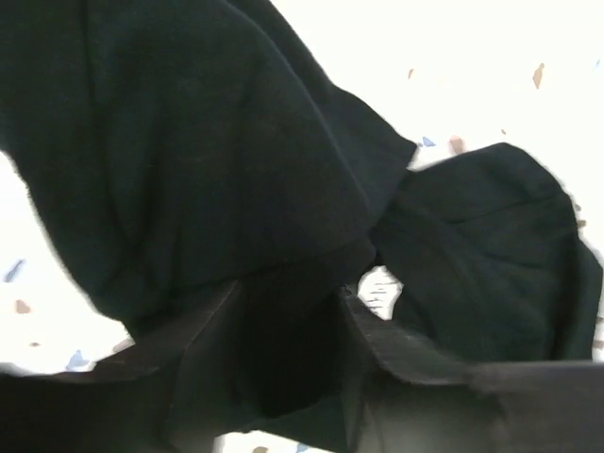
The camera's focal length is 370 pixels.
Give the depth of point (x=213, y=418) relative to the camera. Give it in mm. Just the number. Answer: 92
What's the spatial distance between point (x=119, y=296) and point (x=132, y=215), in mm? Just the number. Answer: 33
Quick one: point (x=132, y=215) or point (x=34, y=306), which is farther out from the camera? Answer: point (x=34, y=306)
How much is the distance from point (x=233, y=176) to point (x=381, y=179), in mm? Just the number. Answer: 78
